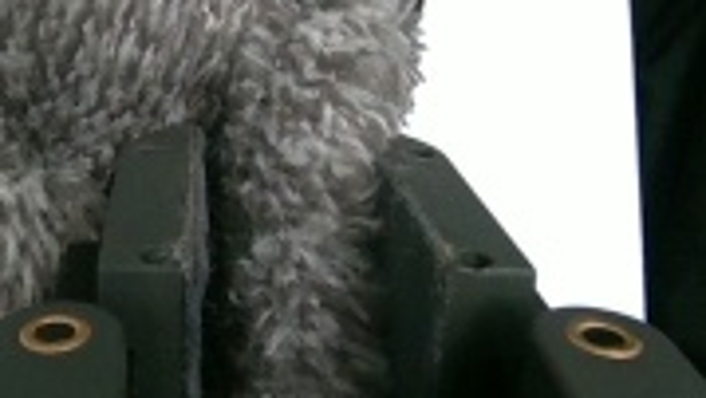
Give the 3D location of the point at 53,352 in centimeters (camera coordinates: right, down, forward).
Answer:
(-2.4, 1.2, 6.6)

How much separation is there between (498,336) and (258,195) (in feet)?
0.099

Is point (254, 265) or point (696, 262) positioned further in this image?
point (696, 262)

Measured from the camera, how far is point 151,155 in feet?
0.309

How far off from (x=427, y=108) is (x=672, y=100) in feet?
0.491

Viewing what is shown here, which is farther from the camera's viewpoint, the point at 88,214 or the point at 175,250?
the point at 88,214

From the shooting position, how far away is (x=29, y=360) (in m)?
0.065

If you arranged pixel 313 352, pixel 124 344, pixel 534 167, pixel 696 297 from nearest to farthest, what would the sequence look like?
pixel 124 344 → pixel 313 352 → pixel 534 167 → pixel 696 297

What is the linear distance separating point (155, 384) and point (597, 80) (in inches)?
5.05

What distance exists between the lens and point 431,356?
0.080 meters

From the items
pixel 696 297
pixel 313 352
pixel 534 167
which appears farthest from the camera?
pixel 696 297

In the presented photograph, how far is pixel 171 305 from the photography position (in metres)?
0.074

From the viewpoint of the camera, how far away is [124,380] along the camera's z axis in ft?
0.210

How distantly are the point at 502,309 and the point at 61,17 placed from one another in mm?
73

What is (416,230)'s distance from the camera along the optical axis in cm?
8.5

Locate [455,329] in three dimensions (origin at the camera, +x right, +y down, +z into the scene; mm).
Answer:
(8, 11, 79)

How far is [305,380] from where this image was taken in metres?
0.088

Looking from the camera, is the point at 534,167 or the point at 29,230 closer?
the point at 29,230

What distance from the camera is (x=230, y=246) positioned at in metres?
0.095

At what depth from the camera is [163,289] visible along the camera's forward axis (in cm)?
7.4

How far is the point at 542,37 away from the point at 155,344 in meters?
0.123

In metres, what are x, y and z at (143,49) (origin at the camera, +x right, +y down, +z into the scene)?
(-0.025, -0.018, 0.100)
